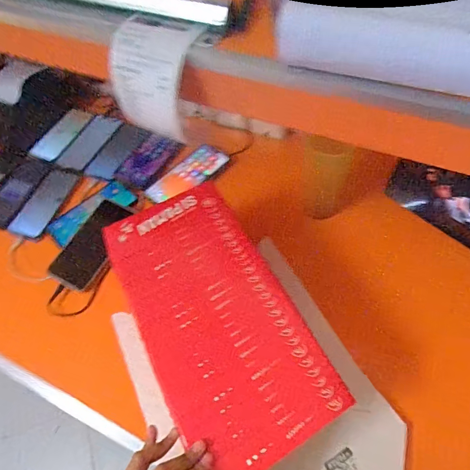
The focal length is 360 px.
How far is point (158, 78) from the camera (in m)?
0.365
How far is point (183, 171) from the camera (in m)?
0.695
